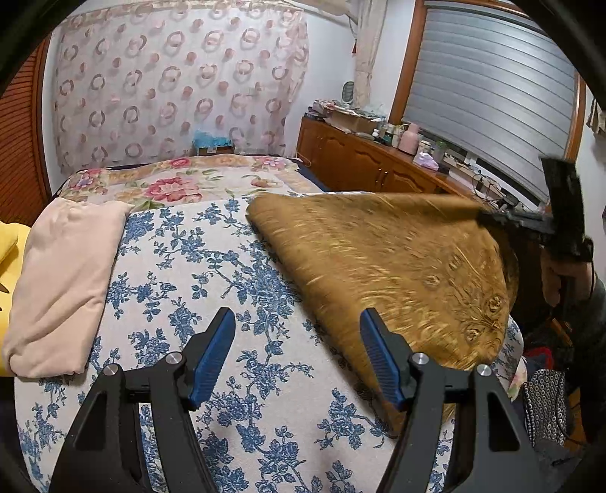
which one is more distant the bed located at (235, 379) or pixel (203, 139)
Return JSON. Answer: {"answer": "pixel (203, 139)"}
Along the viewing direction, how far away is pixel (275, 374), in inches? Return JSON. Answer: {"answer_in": 6.6}
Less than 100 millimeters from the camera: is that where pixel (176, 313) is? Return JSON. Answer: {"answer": false}
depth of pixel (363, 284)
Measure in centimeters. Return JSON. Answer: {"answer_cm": 20.8}
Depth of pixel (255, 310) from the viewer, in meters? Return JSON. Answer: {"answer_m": 0.211}
